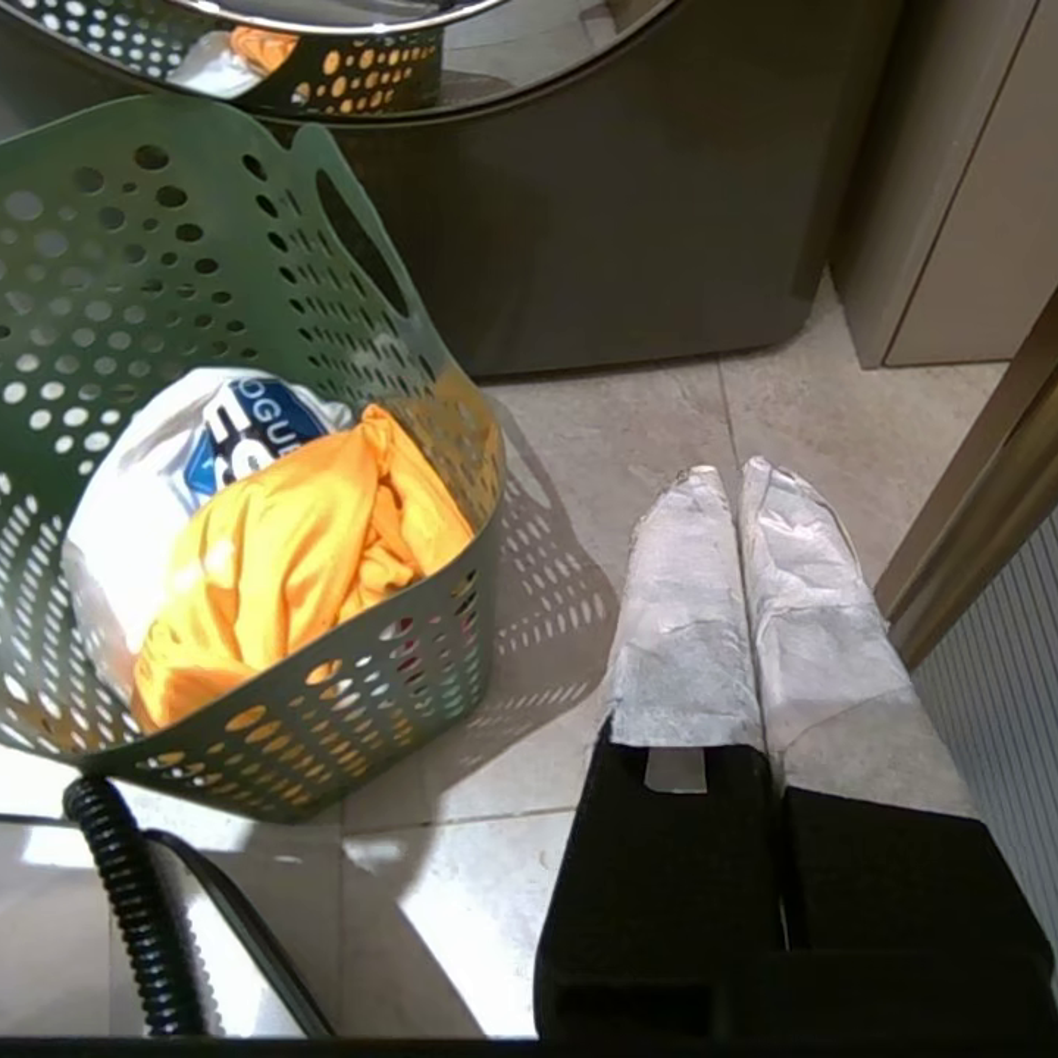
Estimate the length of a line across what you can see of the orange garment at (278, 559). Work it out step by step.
Actual size ≈ 20.9 cm
Opposite edges: (145, 637), (432, 470)
Size in the image = √((432 - 145)² + (637 - 470)²) = 332 px
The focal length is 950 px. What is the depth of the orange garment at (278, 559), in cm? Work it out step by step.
Depth = focal length × actual size / size in the image = 950 × 20.9 / 332 = 59.8 cm
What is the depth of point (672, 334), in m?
0.825
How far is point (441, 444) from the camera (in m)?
0.594
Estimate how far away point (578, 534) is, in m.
0.792
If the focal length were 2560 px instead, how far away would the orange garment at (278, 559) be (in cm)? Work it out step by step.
Depth = focal length × actual size / size in the image = 2560 × 20.9 / 332 = 161.2 cm
